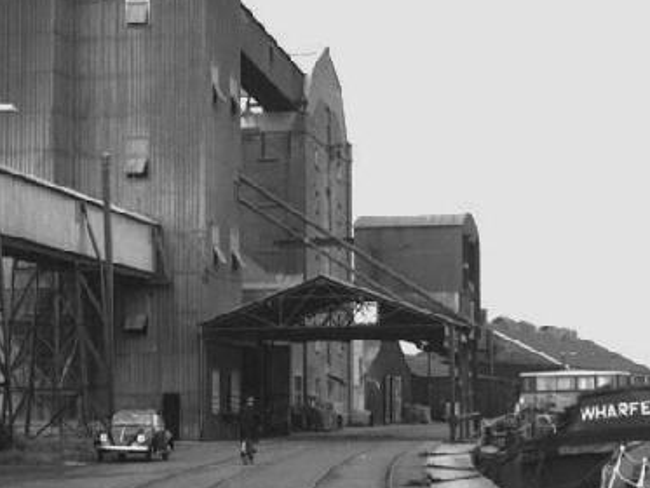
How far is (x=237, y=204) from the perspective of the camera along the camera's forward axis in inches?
2465

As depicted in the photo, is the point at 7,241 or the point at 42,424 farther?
the point at 42,424

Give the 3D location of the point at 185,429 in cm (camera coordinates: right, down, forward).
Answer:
(-559, 746, 5646)

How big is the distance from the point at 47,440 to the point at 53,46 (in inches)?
759

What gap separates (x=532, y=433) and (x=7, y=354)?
62.9ft

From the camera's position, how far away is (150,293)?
5727cm

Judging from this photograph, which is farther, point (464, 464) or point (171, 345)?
point (171, 345)

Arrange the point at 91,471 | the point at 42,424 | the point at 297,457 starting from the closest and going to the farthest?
the point at 91,471, the point at 297,457, the point at 42,424

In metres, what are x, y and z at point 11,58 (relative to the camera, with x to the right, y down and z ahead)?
(-12.55, -7.43, 57.02)

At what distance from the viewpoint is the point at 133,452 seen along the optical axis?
41656mm

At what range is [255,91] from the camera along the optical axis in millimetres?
73267

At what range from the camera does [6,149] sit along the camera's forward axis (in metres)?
57.1

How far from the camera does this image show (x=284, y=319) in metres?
58.7

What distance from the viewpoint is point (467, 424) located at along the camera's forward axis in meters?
59.4

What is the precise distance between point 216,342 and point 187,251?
4.21 metres

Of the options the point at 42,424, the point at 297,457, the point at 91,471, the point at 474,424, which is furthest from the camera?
the point at 474,424

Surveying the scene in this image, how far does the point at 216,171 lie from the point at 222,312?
19.4ft

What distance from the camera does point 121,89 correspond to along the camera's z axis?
57741 millimetres

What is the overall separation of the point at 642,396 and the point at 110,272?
23.4 metres

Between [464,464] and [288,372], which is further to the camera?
[288,372]

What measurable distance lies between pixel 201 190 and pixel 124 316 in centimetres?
594

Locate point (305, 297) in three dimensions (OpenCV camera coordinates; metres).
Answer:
(-0.78, 2.18, 57.43)

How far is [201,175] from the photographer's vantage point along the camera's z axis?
57283 mm
